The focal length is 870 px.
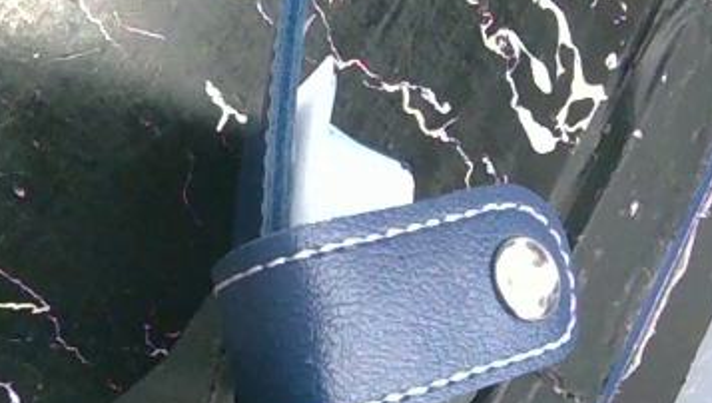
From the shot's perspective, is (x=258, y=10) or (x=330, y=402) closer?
(x=330, y=402)

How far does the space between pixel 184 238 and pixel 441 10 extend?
0.343 feet

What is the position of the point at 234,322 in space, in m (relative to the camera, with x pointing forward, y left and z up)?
(0.090, 0.013, -0.013)

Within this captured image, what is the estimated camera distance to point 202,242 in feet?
0.69

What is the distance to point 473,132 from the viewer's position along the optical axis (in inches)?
10.81

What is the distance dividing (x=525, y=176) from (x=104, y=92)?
0.16 metres

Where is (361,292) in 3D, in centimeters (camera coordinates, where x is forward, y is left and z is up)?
(8.9, 0.0, -0.9)

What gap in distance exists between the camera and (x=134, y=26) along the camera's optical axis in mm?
186

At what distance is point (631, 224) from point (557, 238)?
0.27 metres

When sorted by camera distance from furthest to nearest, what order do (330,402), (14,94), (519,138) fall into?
(519,138) → (14,94) → (330,402)

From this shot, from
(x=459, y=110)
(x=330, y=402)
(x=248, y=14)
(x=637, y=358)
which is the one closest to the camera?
(x=330, y=402)

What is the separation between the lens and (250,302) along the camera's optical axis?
8.8 centimetres

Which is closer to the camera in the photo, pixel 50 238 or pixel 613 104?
pixel 50 238

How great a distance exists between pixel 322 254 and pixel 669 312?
331 millimetres

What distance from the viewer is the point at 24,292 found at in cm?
17.8

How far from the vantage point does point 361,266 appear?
8.9 centimetres

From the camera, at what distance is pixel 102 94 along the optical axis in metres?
0.18

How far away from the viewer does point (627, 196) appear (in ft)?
1.15

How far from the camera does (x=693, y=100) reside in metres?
0.38

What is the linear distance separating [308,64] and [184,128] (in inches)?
1.57

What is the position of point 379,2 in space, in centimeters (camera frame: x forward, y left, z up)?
(23.7, -0.6, 5.4)

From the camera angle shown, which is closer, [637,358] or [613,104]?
[613,104]
